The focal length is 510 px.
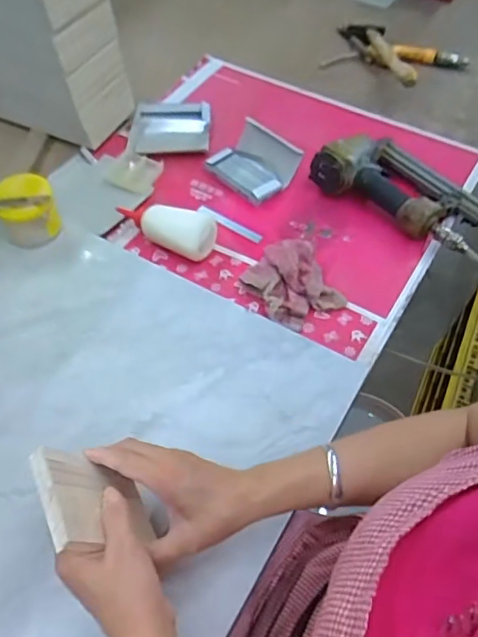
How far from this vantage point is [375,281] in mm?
736

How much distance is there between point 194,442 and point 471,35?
1326 millimetres

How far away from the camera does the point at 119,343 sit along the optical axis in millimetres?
626

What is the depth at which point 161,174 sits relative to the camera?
84.4 cm

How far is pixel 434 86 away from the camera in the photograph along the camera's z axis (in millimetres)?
999

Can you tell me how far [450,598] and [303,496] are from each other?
0.212 meters

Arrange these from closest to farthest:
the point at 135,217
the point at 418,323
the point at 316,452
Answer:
the point at 316,452, the point at 135,217, the point at 418,323

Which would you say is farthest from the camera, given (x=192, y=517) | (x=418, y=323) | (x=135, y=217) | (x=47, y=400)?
(x=418, y=323)

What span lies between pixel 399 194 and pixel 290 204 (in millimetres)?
161

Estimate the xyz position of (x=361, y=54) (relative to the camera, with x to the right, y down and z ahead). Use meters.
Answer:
(0.241, -0.517, 1.064)

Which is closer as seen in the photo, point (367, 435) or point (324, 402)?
point (367, 435)

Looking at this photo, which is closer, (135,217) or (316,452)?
(316,452)

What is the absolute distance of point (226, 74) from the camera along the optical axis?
1026 millimetres

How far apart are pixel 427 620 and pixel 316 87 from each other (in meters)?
0.984

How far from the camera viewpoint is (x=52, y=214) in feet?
2.286

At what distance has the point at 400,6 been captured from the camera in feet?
4.069

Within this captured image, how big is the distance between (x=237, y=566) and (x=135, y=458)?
15.1cm

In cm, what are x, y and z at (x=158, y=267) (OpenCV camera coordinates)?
(-11.0, -6.7, 70.3)

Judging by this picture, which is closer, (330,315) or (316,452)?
(316,452)

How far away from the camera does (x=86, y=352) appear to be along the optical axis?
2.027ft

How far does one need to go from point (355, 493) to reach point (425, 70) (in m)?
0.891

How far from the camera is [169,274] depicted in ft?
2.279

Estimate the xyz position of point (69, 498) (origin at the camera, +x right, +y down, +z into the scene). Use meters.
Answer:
(-0.132, 0.141, 0.381)
